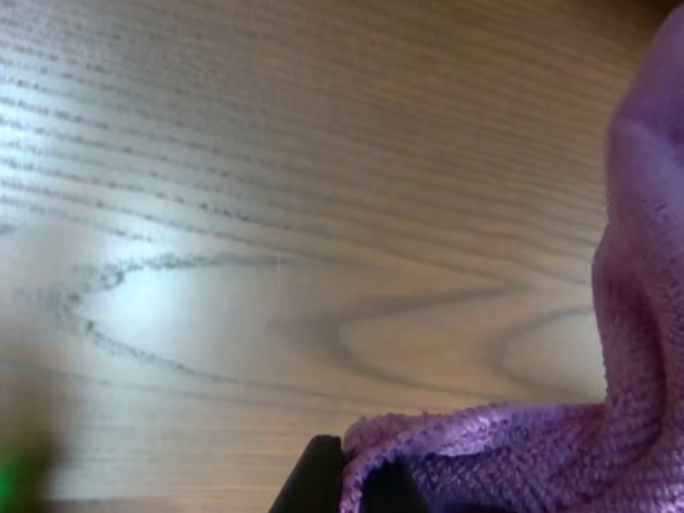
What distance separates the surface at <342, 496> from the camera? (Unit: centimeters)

7.1 centimeters.

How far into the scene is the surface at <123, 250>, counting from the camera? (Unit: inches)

8.4 inches.

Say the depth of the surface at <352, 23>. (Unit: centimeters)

18.6 centimeters.

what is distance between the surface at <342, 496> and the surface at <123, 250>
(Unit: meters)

0.168 meters.

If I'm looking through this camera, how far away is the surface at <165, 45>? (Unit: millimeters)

176 millimeters.

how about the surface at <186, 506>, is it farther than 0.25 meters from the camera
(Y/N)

Y.

